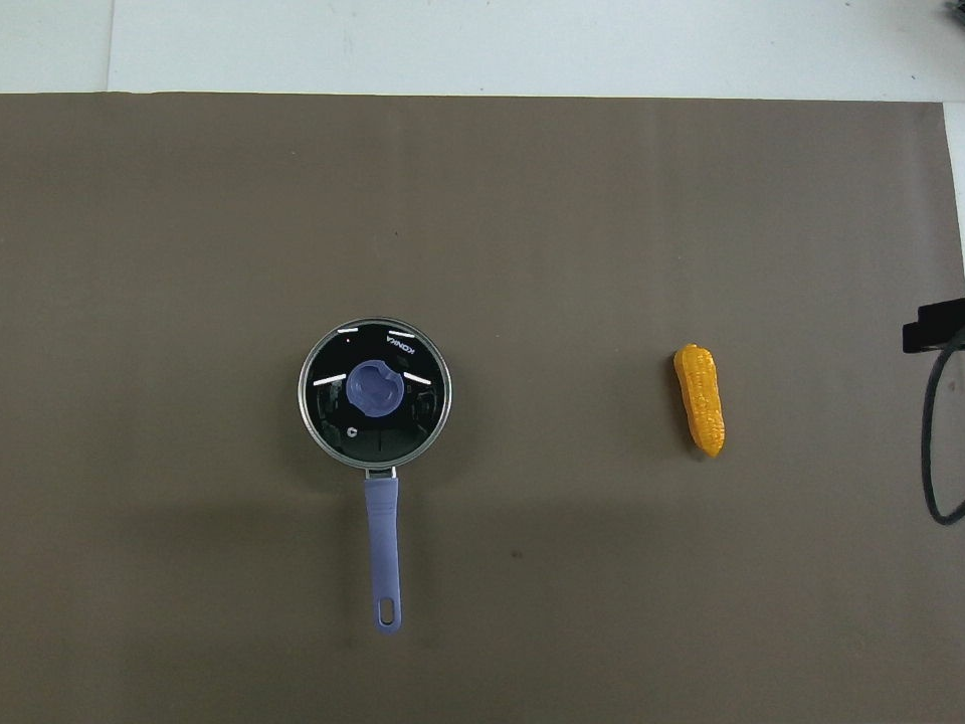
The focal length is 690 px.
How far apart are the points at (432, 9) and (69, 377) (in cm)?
69.4
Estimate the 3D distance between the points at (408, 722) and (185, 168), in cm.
75.3
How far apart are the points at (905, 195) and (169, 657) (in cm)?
111.7
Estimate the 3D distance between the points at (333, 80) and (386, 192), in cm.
17.3
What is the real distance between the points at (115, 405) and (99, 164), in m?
0.323
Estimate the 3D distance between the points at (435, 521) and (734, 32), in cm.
78.4
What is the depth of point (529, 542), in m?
0.853
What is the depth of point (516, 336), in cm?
88.7
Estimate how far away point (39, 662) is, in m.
0.815
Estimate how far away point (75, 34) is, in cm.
94.0
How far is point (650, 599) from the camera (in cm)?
84.6
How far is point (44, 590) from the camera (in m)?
0.824
